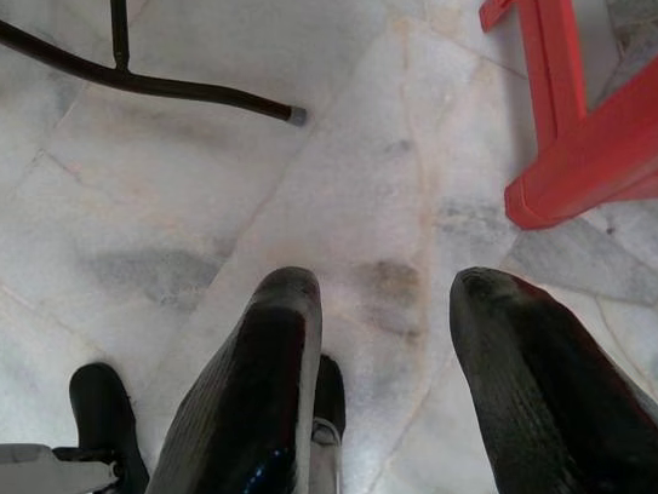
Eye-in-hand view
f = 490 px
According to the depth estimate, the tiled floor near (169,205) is 683 millimeters from the camera.
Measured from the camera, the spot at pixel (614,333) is 654 millimeters away.
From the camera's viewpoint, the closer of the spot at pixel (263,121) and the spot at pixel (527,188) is the spot at pixel (527,188).
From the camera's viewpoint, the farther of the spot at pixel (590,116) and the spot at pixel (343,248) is the spot at pixel (343,248).
